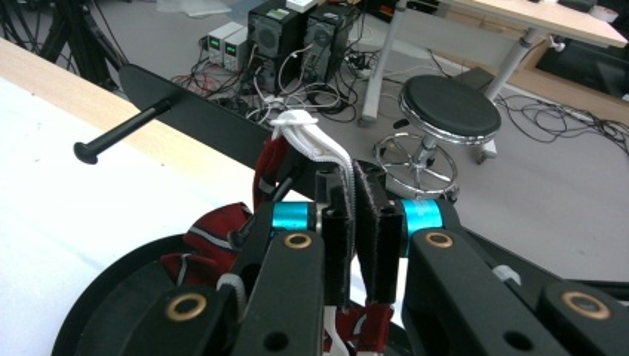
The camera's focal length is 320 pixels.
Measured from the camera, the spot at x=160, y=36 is 1.79 metres away.
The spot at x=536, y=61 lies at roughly 2.11 metres from the camera.
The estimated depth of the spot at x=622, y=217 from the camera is 1.49 metres.
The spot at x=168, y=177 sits 0.34 metres from the camera.
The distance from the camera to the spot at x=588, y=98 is 2.11 metres.
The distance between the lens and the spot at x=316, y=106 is 1.57 metres.
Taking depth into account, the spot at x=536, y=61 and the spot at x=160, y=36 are 2.34 metres apart.
